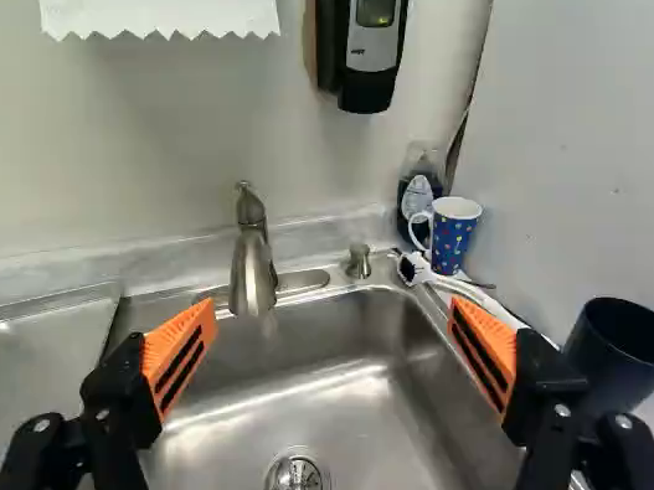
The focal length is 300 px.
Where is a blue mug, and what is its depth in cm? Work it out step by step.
Position in the image: (452, 237)
Edge pixels: (409, 218), (468, 242)
Size in pixels = √((468 − 409)² + (242 − 218)²) = 64 px
True size ≈ 12.2 cm
Distance = focal length × true size / size in pixels = 300 × 12.2 / 64 = 57.2 cm
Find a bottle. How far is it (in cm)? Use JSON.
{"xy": [418, 194], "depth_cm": 59.4}
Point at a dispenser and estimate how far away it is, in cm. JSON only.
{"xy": [370, 19], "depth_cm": 40.1}
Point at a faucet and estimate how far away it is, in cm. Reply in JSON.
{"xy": [253, 262], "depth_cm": 33.0}
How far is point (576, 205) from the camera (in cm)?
38.8
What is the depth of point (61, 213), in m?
0.489
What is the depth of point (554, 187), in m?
0.414
